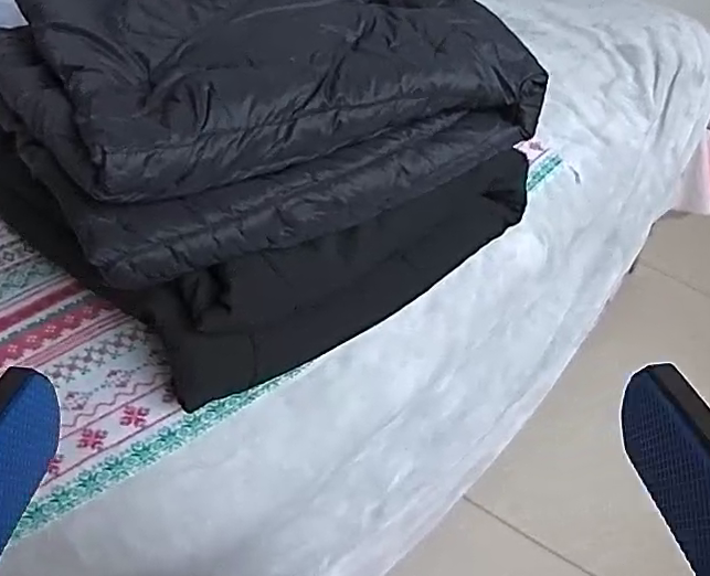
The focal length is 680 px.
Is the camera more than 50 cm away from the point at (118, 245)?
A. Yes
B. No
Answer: B
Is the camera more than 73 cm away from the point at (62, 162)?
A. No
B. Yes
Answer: A
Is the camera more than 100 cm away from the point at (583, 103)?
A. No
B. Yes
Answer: A
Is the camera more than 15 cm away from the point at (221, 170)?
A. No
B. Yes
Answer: B
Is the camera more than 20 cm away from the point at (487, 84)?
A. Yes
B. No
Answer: A
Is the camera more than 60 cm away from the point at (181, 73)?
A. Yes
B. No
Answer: B
